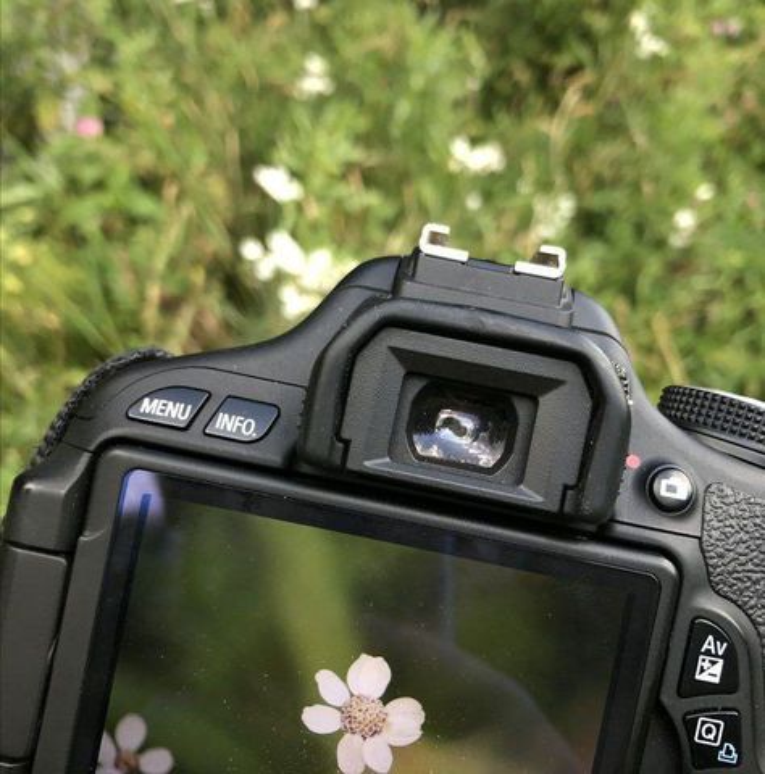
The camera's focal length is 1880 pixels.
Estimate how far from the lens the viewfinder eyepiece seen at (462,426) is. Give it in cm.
The depth is 29.7 cm.
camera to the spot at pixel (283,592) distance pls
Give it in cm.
The spot at pixel (283,592) sits about 30.3 cm away.
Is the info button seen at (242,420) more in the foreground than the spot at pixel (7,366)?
yes
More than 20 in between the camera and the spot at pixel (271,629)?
no
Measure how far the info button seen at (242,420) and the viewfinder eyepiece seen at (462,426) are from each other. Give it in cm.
About 3.5 cm.
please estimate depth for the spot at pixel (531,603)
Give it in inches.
Estimated at 11.8 in.
